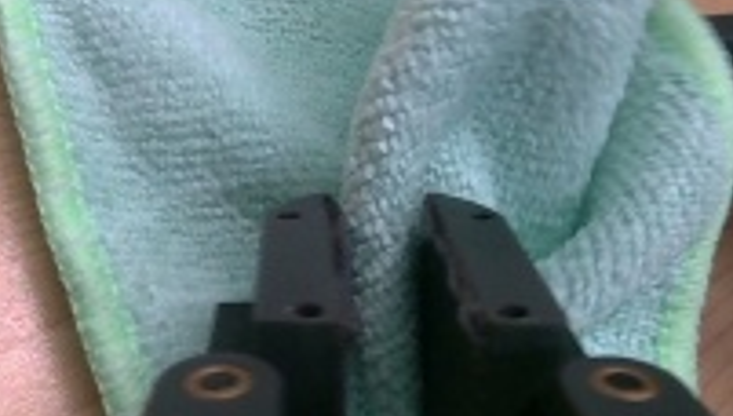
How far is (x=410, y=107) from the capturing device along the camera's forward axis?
0.343ft

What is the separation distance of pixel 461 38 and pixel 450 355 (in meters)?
0.042

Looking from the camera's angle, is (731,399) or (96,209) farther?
(731,399)

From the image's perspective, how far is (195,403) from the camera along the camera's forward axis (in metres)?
0.068

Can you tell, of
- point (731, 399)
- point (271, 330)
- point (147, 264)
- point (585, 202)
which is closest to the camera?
point (271, 330)

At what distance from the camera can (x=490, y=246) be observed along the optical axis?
0.301 ft

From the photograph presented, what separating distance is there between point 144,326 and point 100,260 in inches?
0.45

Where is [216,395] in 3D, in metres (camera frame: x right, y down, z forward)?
(-0.013, 0.017, 0.069)

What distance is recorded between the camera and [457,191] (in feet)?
0.370

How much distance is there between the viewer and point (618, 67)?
0.112 meters

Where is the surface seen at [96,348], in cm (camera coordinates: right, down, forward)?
(-3.4, 1.8, 9.7)

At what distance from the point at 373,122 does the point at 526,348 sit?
0.136ft

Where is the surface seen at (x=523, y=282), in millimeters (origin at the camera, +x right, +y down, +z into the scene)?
(16, 8, 84)

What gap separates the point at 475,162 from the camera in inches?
4.50

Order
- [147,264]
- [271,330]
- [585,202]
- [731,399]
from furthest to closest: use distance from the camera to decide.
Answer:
[731,399] → [585,202] → [147,264] → [271,330]

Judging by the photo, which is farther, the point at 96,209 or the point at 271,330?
the point at 96,209

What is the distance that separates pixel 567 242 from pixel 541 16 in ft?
0.104

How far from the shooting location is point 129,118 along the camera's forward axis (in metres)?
0.105

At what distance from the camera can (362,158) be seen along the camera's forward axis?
106 mm

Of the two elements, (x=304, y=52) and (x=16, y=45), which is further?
(x=304, y=52)

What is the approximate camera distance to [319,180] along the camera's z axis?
11.3 centimetres

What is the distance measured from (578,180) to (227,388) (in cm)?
6.6

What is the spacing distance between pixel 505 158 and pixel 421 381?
0.118 feet
